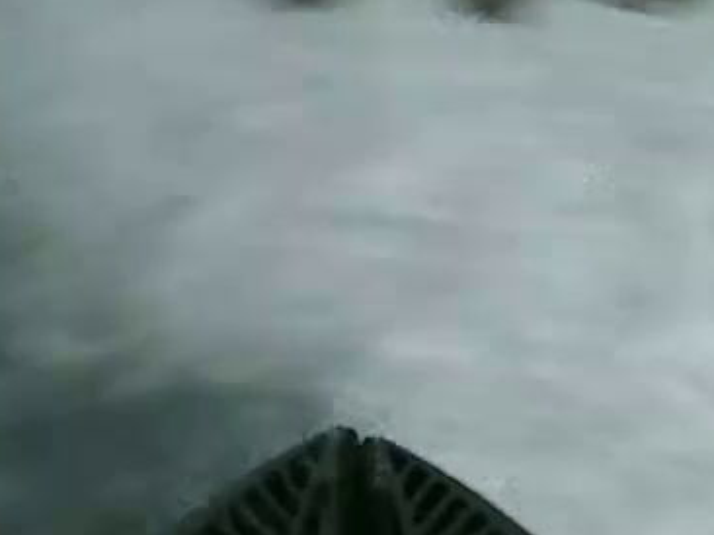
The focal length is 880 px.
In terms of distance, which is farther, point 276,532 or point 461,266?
point 461,266

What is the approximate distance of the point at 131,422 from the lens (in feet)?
0.447

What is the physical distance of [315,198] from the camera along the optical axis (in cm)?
14.5

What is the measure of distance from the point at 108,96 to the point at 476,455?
0.273 ft

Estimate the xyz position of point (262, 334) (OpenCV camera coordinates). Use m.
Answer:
(-0.015, 0.011, 0.140)

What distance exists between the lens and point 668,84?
15.2 centimetres

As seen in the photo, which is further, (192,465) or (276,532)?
(192,465)

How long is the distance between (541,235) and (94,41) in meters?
0.081

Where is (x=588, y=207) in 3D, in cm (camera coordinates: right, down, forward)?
(3.9, -1.0, 14.6)

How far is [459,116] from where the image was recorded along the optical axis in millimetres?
150

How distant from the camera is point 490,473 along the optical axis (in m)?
0.136

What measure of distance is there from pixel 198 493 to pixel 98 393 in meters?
0.021

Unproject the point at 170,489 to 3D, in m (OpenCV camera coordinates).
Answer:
(-0.028, 0.033, 0.134)

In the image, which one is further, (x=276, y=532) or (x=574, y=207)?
(x=574, y=207)

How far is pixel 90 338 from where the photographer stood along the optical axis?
0.138 meters

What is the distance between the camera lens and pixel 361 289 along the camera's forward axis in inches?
5.60

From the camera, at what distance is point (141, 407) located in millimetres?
137

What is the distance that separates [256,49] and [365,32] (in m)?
0.019

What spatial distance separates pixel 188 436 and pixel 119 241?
0.107 ft

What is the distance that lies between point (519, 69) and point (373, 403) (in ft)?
0.207

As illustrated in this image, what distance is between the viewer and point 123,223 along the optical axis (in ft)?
0.469
